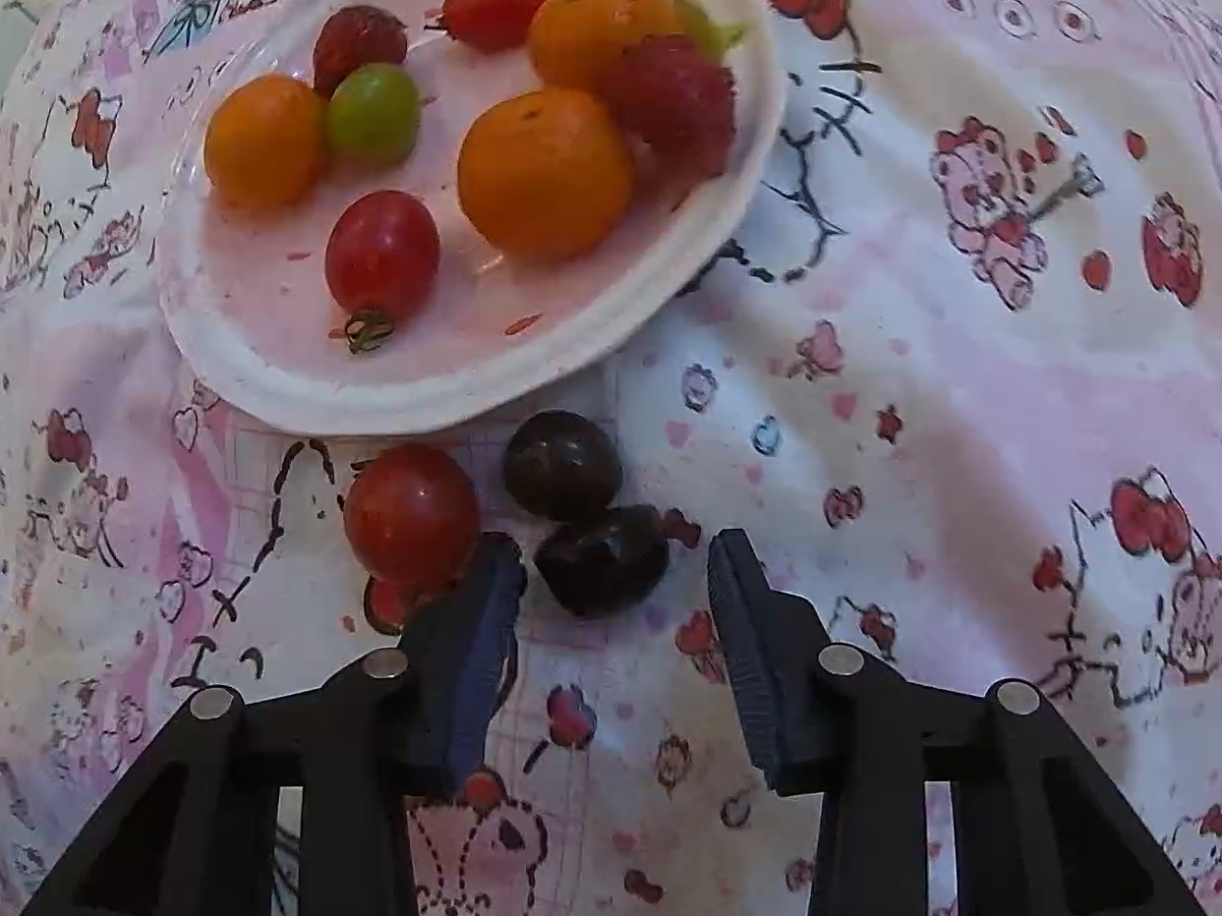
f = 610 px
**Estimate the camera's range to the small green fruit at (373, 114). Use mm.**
Looks like 154 mm.

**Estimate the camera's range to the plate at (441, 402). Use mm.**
Looks like 123 mm.

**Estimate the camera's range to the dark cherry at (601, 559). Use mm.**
Looks like 115 mm.

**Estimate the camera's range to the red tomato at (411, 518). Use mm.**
Looks like 121 mm.

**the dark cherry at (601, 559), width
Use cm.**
Something like 2.6 cm.

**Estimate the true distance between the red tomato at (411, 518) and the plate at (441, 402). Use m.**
The distance is about 0.025 m.

